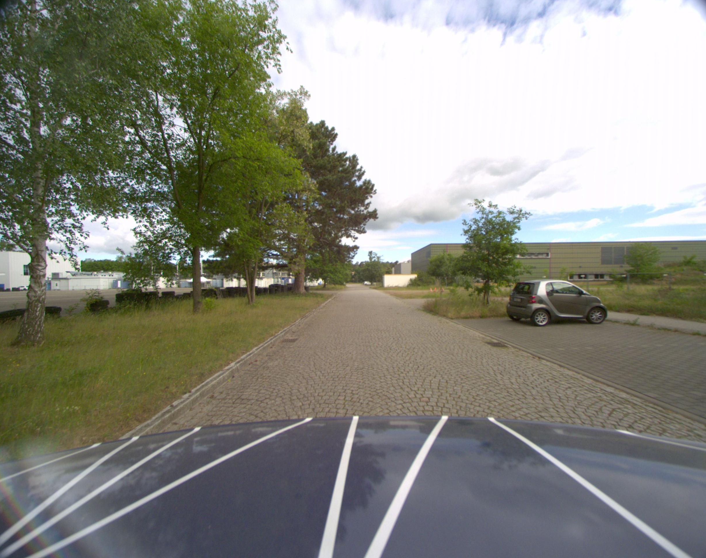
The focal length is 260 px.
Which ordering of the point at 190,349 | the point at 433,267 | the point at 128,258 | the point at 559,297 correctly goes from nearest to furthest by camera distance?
the point at 190,349 → the point at 559,297 → the point at 128,258 → the point at 433,267

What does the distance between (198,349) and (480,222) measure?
1301cm

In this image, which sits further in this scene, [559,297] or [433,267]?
[433,267]

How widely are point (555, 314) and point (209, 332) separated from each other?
10816 millimetres

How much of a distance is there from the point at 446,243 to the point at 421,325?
58.2 metres

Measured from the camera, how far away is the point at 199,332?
7.09 meters

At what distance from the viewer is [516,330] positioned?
898 centimetres

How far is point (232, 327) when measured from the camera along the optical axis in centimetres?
755

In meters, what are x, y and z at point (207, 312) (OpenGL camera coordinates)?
(-5.74, -1.34, -10.45)

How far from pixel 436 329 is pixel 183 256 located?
10626 mm

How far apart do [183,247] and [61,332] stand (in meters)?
3.94

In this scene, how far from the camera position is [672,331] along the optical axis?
7742 millimetres

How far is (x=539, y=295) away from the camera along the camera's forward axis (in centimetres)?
873

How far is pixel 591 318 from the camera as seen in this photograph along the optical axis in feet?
28.3

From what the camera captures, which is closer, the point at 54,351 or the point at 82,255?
the point at 54,351

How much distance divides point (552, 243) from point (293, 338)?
75.3 meters

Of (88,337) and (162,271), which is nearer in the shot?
(88,337)

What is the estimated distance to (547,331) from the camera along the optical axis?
8563mm

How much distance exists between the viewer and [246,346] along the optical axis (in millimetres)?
6220

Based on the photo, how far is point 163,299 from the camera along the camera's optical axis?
39.7 feet

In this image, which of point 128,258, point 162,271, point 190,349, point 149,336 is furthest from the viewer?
point 128,258

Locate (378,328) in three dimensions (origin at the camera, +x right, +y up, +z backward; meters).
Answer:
(0.94, -1.80, -9.40)

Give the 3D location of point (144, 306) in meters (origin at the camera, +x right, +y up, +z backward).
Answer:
(-9.09, -1.21, -11.64)
